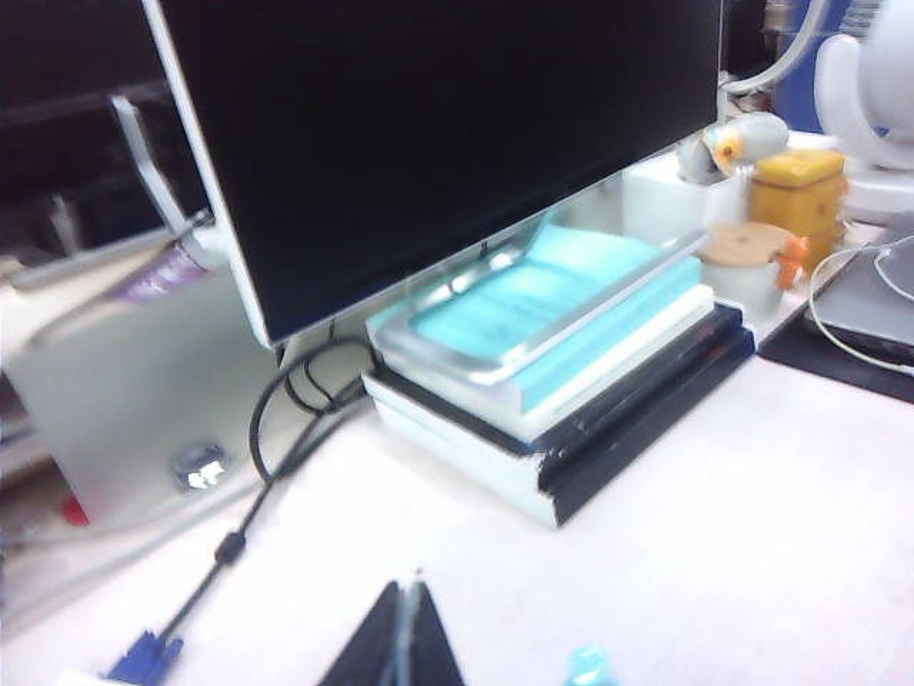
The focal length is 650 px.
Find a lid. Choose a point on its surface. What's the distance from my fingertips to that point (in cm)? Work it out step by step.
Where the fingertips would meet: pixel (405, 604), depth ≈ 9.5 cm
Lid: pixel (791, 167), depth ≈ 64.7 cm
Forward = object depth - fingertip depth = 64.7 - 9.5 = 55.2 cm
Right of the fingertips ≈ 33.0 cm
Down from the fingertips ≈ -21.3 cm
Distance = sqrt(forward^2 + right^2 + down^2) = sqrt(55.2^2 + 33.0^2 + (-21.3)^2) = 67.7 cm
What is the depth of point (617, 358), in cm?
51.2
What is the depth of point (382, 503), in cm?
49.8
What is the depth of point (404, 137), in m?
0.393
